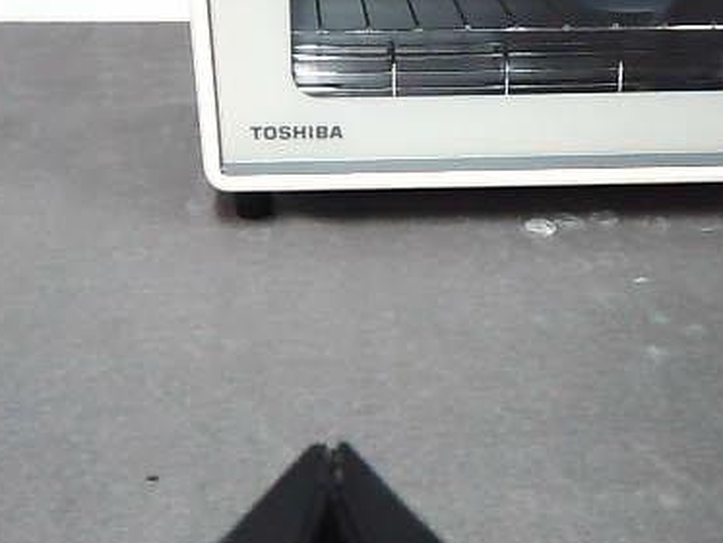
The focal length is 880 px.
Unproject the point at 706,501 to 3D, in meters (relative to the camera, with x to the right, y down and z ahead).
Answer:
(0.108, 0.072, 0.281)

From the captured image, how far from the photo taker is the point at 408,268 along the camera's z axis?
0.396 metres

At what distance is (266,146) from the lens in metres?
0.400

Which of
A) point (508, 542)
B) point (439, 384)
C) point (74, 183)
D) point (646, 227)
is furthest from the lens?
point (74, 183)

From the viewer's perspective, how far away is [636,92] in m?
0.400

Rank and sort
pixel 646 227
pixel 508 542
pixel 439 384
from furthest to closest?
pixel 646 227 > pixel 439 384 > pixel 508 542

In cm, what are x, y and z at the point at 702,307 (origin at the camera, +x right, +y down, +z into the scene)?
(14.2, 1.5, 37.4)

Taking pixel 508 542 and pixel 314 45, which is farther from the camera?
pixel 314 45

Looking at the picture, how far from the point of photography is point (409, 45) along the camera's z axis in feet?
1.249

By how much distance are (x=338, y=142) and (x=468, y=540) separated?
0.655 ft

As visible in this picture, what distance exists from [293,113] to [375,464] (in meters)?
0.172

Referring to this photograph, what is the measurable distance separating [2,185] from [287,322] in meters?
0.201

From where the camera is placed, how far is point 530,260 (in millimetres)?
403

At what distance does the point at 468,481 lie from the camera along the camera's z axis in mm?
285

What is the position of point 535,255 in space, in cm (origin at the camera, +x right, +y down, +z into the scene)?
(8.0, -0.7, 40.8)

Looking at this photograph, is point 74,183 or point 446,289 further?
point 74,183

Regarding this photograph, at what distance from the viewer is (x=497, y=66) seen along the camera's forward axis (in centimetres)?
38.9

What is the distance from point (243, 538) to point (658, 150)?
0.361 meters

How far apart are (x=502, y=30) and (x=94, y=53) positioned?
1.213 feet

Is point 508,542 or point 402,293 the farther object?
point 402,293

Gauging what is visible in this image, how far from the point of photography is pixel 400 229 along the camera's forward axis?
42.6cm

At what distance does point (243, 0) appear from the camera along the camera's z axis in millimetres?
365
